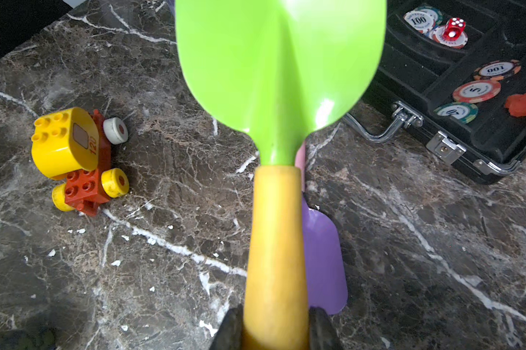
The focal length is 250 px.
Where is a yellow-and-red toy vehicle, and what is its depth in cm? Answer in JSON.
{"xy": [72, 138], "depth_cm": 22.0}
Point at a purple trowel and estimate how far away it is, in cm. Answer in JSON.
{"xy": [321, 238], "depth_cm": 22.3}
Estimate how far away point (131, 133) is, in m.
0.297
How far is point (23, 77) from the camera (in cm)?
35.0
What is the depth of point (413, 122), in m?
0.241
